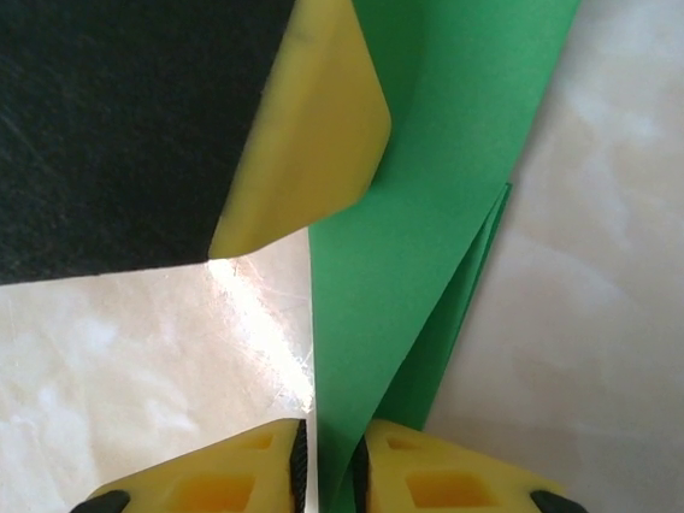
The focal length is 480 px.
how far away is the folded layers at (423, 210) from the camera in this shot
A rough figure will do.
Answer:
3in
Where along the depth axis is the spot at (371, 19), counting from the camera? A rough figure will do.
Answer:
4in
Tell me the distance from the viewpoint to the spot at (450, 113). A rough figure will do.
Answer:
3in
